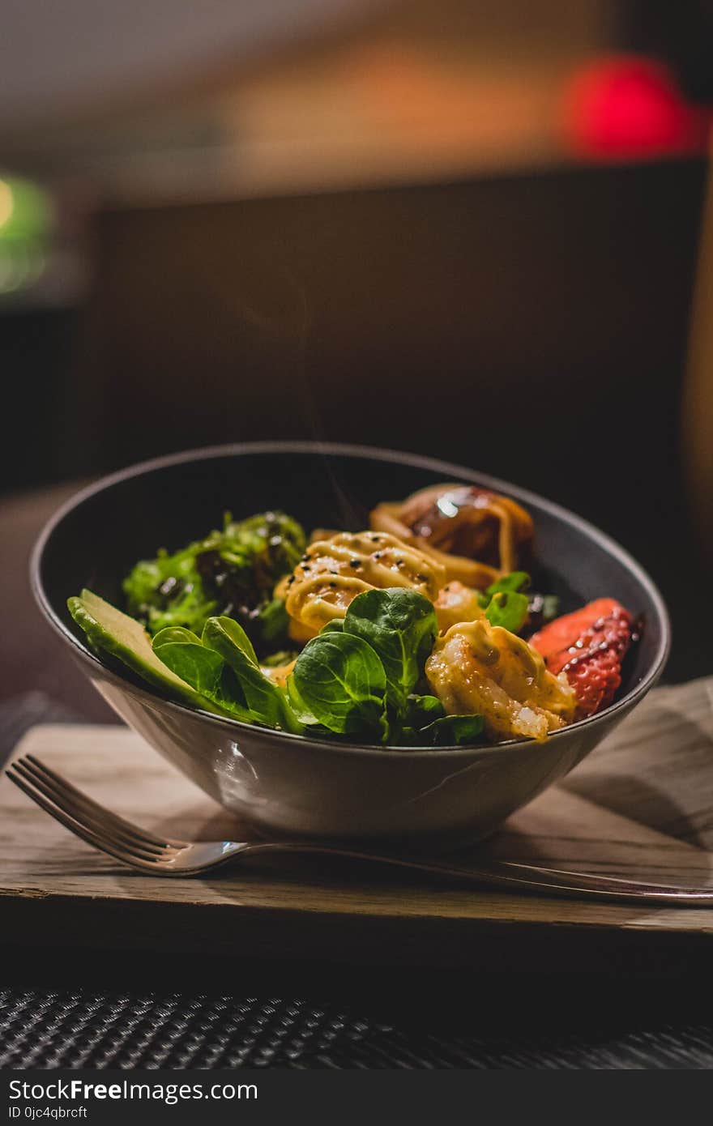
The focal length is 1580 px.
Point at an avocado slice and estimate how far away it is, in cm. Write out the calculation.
Pixel: (130, 647)
Edges: (70, 598), (228, 714)
Size in the image = sqrt((228 - 70)^2 + (714 - 598)^2) = 196 px
True size: about 5.7 cm
Depth = focal length * true size / size in the image = 1580 * 5.7 / 196 = 45.9 cm
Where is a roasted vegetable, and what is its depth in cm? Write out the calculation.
Pixel: (461, 531)
Edges: (374, 509), (531, 546)
Size in the image = sqrt((531 - 374)^2 + (546 - 509)^2) = 161 px
True size: about 5.7 cm
Depth = focal length * true size / size in the image = 1580 * 5.7 / 161 = 55.9 cm
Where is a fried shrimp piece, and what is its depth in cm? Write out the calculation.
Pixel: (352, 577)
Edges: (277, 594), (430, 559)
Size in the image = sqrt((430 - 277)^2 + (594 - 559)^2) = 157 px
True size: about 4.9 cm
Depth = focal length * true size / size in the image = 1580 * 4.9 / 157 = 49.3 cm
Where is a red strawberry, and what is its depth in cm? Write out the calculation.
Pixel: (588, 651)
Edges: (583, 715), (591, 603)
Size in the image = sqrt((591 - 583)^2 + (715 - 603)^2) = 112 px
True size: about 3.6 cm
Depth = focal length * true size / size in the image = 1580 * 3.6 / 112 = 50.8 cm
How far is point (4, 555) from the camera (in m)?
0.745
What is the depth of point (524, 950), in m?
0.455
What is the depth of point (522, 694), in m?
0.458
